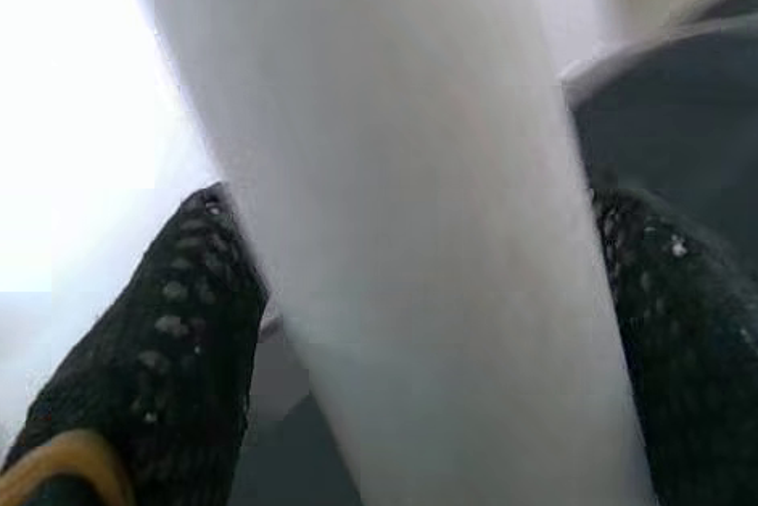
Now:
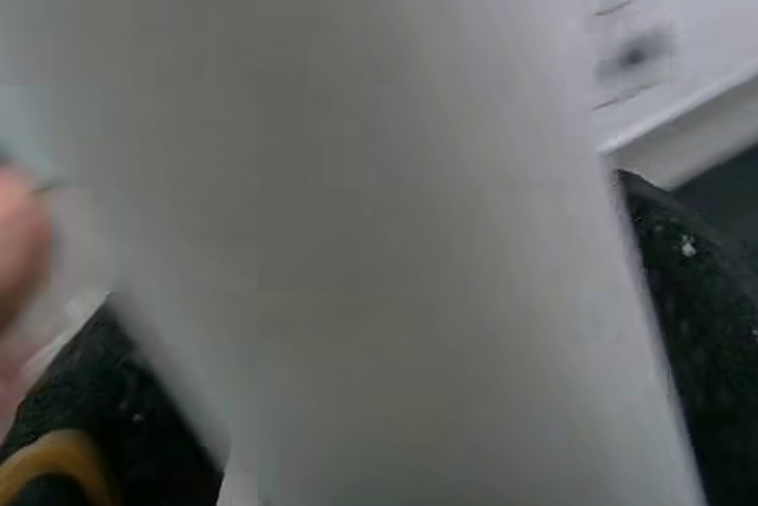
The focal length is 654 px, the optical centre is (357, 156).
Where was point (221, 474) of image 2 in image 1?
on the gripper
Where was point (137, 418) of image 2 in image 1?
on the gripper
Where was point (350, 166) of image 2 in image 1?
out of view
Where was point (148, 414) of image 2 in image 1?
on the gripper
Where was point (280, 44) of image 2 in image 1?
out of view
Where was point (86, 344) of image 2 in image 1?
on the gripper
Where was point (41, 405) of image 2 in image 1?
on the gripper
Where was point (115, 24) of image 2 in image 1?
out of view
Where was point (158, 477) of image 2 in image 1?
on the gripper
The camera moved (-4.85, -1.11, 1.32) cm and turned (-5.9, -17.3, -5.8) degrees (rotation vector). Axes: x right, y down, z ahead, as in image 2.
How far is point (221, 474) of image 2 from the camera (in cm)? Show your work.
Same point in image 1: it moves with the camera, so can't triangulate
Estimated depth ≈ 6.8 cm
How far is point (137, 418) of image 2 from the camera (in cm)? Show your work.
Same point in image 1: it moves with the camera, so can't triangulate
Estimated depth ≈ 6.4 cm
